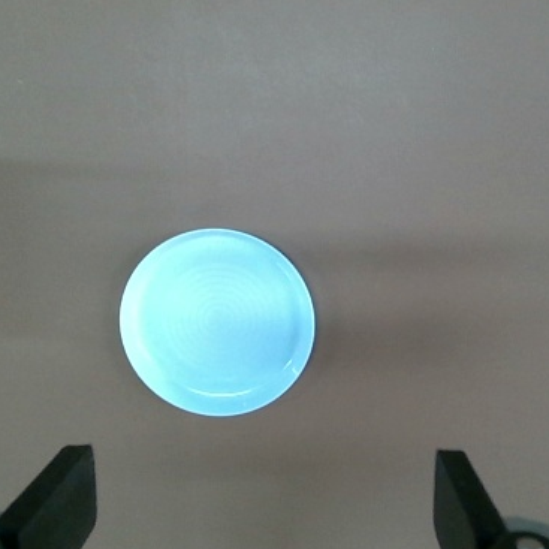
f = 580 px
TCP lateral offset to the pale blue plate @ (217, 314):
74mm left.
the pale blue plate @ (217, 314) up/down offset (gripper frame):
46mm down.
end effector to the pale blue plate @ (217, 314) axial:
399mm.
